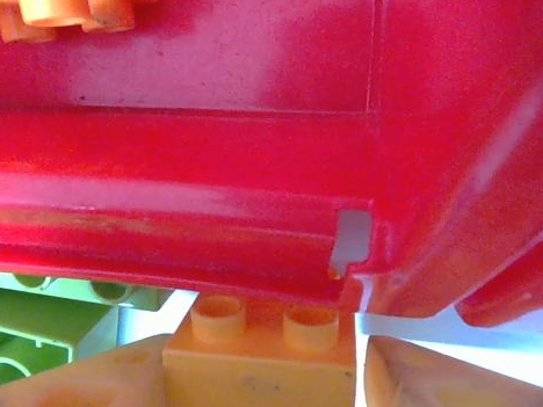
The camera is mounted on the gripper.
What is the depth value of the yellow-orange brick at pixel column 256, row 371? Approximately 7.3 centimeters
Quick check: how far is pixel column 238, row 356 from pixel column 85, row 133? Approximately 4.1 centimeters
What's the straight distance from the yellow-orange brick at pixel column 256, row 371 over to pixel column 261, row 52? Approximately 5.7 centimeters
